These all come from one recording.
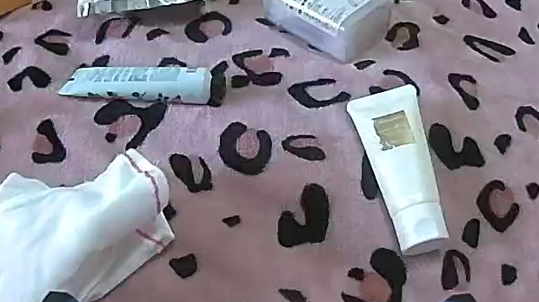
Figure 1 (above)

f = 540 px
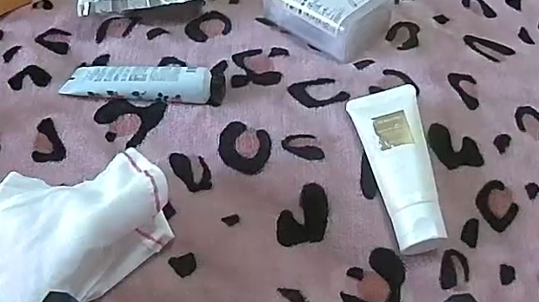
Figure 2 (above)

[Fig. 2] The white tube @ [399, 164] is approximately 1.4 inches in width.
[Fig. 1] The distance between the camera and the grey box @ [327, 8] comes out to 14.5 inches.
